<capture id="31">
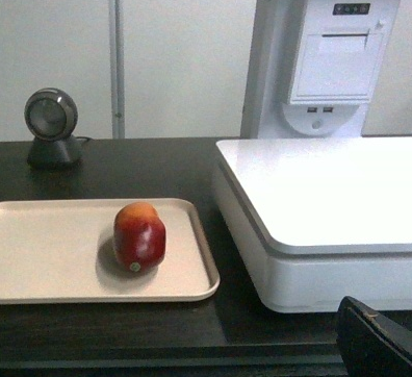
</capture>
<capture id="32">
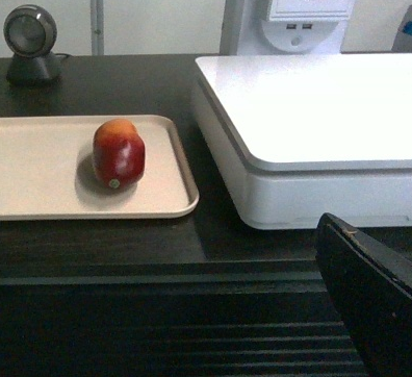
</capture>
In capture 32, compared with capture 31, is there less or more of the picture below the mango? More.
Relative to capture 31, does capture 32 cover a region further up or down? Down.
